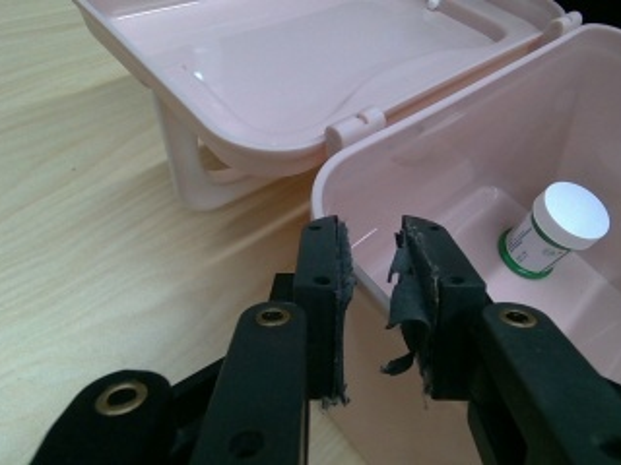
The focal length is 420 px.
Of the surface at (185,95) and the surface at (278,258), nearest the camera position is the surface at (185,95).
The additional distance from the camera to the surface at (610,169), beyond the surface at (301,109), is 5.3 cm.
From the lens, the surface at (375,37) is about 23.5 cm away.
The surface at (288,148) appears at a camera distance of 13.5 cm.
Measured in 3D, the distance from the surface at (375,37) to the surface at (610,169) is 15.9 cm.
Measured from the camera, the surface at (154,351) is 21.2 cm away.
